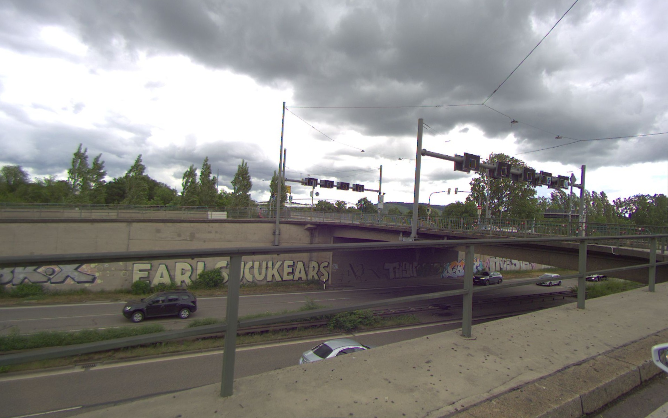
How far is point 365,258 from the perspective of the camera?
40.9 m

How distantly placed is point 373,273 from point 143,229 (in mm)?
25038

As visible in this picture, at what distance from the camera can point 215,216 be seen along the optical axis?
32384 millimetres

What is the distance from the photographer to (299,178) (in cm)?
5555

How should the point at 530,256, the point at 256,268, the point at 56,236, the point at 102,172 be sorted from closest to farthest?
the point at 530,256 < the point at 56,236 < the point at 256,268 < the point at 102,172

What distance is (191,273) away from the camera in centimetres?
3132

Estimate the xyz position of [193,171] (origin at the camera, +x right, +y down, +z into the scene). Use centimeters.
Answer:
(-1754, -471, 4197)

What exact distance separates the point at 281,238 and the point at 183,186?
15.2m

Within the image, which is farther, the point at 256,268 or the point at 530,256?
the point at 256,268

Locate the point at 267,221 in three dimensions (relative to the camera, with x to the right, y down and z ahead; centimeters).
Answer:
(-709, 94, 3496)

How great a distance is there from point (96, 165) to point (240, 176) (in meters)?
17.3

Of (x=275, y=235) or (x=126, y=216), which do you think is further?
(x=275, y=235)

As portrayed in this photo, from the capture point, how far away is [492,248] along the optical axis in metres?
21.5

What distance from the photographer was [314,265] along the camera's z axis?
3770cm

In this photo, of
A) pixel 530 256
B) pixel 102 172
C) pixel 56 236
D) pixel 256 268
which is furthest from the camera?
pixel 102 172

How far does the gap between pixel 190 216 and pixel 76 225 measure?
10972mm

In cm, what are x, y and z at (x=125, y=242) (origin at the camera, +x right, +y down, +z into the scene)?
(-1772, 248, 2876)

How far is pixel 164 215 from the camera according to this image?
35981 millimetres

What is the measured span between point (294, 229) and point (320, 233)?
3135mm

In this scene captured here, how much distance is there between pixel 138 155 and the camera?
40.0m

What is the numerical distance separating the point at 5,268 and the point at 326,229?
26.8 meters

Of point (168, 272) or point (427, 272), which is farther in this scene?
point (427, 272)

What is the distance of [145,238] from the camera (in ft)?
96.9
